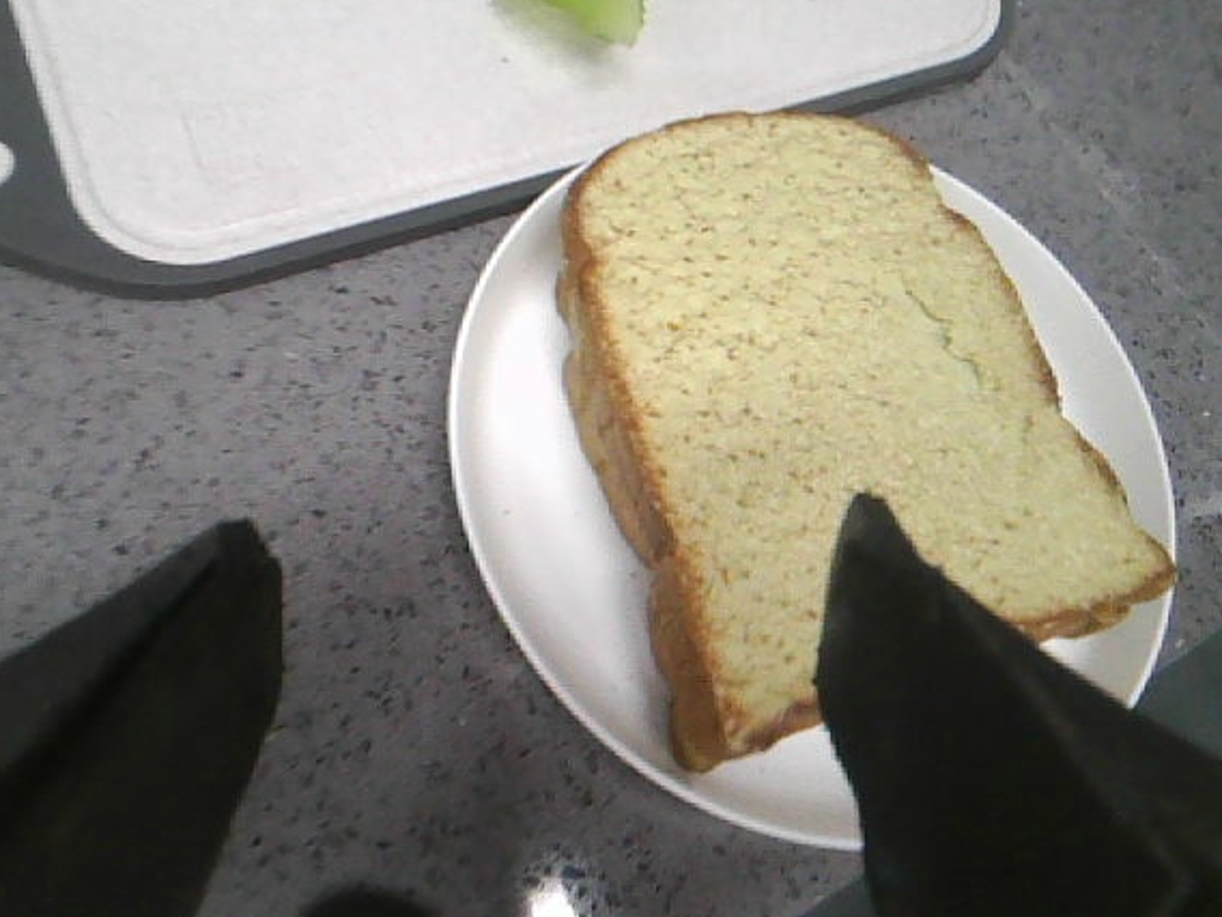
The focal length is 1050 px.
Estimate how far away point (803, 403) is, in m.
0.234
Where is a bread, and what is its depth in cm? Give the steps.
Position in the image: (801, 339)
Opposite edges: (599, 478), (1029, 325)
Apparent size = sqrt((1029 - 599)^2 + (478 - 325)^2) = 456 px
Actual size ≈ 10.9 cm
Depth = focal length * actual size / apparent size = 1050 * 10.9 / 456 = 25.1 cm
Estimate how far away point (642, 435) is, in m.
0.225
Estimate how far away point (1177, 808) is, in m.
0.068
